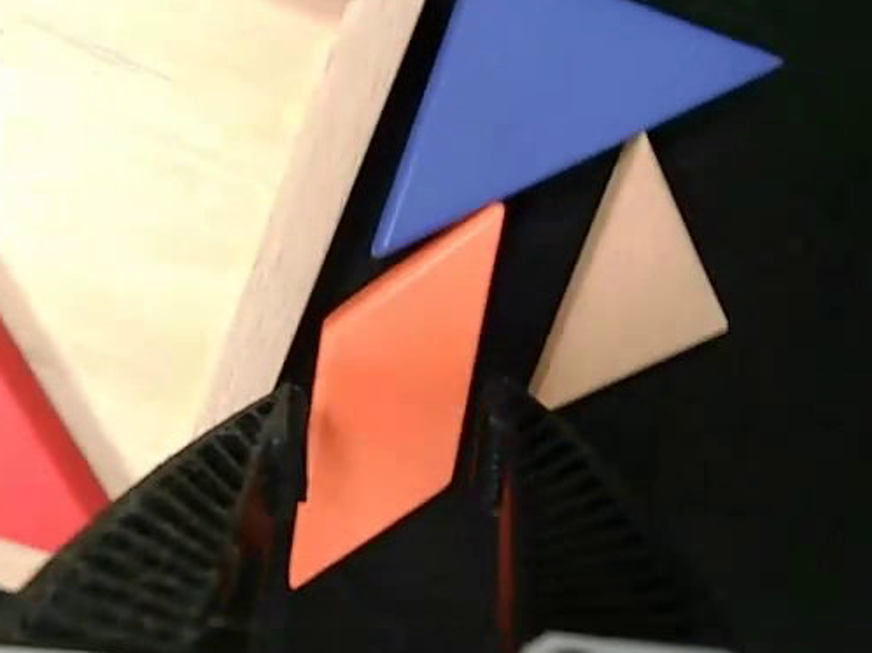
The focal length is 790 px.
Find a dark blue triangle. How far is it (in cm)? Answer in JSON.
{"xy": [543, 76], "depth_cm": 12.0}
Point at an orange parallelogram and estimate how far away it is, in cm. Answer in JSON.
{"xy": [394, 338], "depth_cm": 13.0}
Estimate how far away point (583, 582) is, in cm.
8.7
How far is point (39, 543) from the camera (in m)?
0.137
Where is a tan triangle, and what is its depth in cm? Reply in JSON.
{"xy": [631, 277], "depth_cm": 12.9}
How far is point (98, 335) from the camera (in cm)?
13.4
